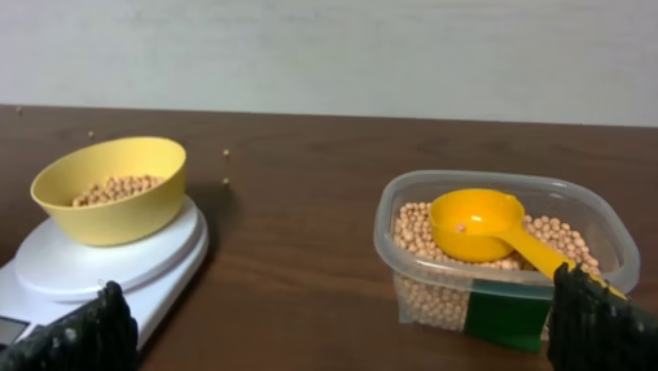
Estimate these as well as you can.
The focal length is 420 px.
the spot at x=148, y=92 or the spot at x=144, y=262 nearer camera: The spot at x=144, y=262.
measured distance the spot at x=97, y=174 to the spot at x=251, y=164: 174 millimeters.
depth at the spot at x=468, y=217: 316 millimeters.
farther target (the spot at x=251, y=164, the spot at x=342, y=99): The spot at x=342, y=99.
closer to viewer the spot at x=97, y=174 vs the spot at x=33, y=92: The spot at x=97, y=174.
